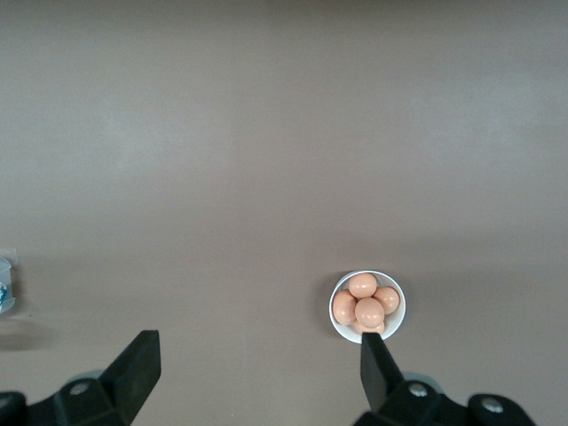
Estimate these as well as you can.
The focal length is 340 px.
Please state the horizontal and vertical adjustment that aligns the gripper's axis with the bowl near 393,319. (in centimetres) 18.3 cm right; 14.8 cm down.
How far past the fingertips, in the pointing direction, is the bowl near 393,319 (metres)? ~0.357 m.
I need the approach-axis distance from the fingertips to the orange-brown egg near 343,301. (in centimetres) ~35.2 cm.
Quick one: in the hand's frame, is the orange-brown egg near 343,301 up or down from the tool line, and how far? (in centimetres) 11.5 cm down.
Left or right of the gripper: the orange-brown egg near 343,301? Right.
